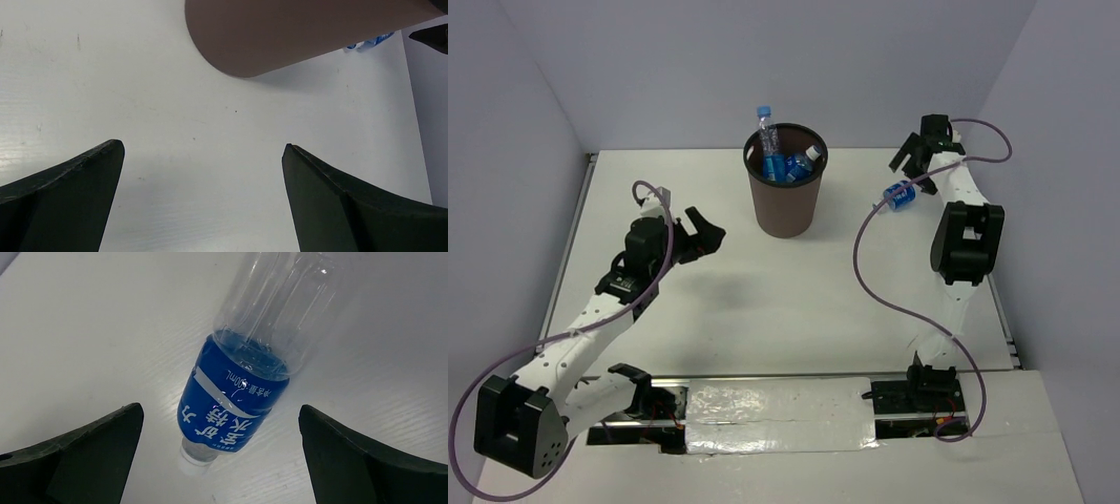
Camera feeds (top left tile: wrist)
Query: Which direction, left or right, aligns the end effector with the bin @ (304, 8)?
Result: right
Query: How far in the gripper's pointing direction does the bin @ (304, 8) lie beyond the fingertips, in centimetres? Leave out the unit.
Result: 14.0
